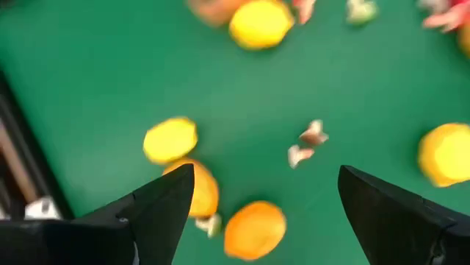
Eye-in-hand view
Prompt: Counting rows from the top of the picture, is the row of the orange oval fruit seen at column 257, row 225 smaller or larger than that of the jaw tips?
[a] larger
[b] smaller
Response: a

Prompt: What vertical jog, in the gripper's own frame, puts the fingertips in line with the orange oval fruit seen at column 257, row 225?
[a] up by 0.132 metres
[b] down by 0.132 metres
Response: b

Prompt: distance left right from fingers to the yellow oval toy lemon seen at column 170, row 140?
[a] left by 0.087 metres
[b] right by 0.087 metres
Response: a

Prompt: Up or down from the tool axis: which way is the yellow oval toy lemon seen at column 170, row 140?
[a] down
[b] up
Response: a

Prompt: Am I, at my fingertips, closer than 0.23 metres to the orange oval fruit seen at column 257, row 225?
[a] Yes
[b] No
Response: a

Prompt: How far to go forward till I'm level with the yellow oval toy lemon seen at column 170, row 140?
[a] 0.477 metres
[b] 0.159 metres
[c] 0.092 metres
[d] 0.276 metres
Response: b

